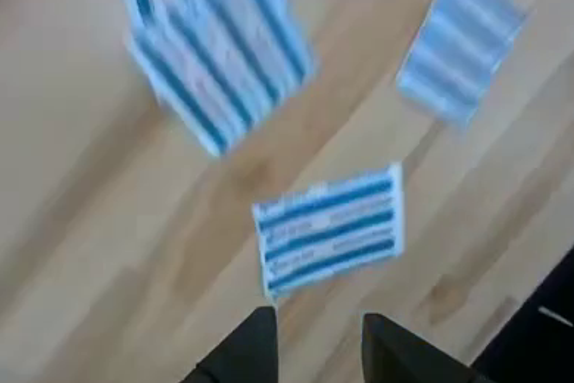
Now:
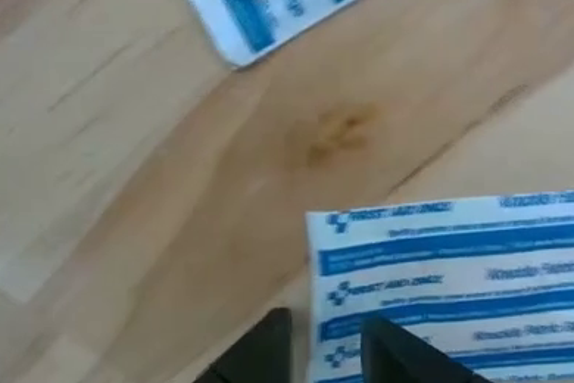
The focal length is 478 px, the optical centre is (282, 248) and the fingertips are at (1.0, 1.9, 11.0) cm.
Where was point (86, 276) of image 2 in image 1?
[158, 265]
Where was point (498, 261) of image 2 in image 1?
[334, 210]
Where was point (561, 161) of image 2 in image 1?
[350, 161]
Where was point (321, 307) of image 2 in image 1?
[263, 247]
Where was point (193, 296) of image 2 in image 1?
[209, 254]
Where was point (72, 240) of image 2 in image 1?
[150, 249]
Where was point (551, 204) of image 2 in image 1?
[349, 182]
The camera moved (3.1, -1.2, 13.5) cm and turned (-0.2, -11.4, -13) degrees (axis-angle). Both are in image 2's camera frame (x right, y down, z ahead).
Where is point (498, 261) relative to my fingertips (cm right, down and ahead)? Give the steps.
Same point in image 1: (334, 210)
Lens distortion: small
With the camera's turn undone = (334, 210) rotated by (0.2, 11.4, 13) degrees = (441, 231)
Parallax in x = 441 − 498 = -57 px
Pixels from centre = 441 − 282 = 159 px
Depth = (focal length × move right − pixels from centre × move ahead) / parallax = (478 × 3.1 − 159 × 13.5) / (-57) = (1481.8 − 2146.5) / (-57) = -664.7 / (-57) = 11.7 cm
Right of the camera = (x − centre x) × depth / focal length = (498 − 282) × 11.7 / 478 = 5.3 cm
Down from the camera = (y − centre y) × depth / focal length = (261 − 248) × 11.7 / 478 = 0.3 cm
From the fingertips = (right, down, depth) − fingertips = (5.3, 0.3, 11.7) − (1.0, 1.9, 11.0) = (4.3, -1.6, 0.7) cm
Is that point where the fingertips would close? maybe
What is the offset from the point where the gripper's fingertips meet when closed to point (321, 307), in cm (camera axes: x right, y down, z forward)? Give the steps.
Same point in image 1: (263, 247)
Lens distortion: small
With the camera's turn undone = (263, 247) rotated by (0.2, 11.4, 13) degrees = (359, 252)
Parallax in y = 252 − 307 = -55 px
Pixels from centre = 252 − 248 = 4 px
Depth = (focal length × move down − pixels from centre × move ahead) / parallax = (478 × (-1.2) − 4 × 13.5) / (-55) = (-573.6 − 54) / (-55) = -627.6 / (-55) = 11.4 cm
Right of the camera = (x − centre x) × depth / focal length = (321 − 282) × 11.4 / 478 = 0.9 cm
Down from the camera = (y − centre y) × depth / focal length = (307 − 248) × 11.4 / 478 = 1.4 cm
From the fingertips = (right, down, depth) − fingertips = (0.9, 1.4, 11.4) − (1.0, 1.9, 11.0) = (-0.1, -0.5, 0.4) cm
Is that point where the fingertips would close? maybe
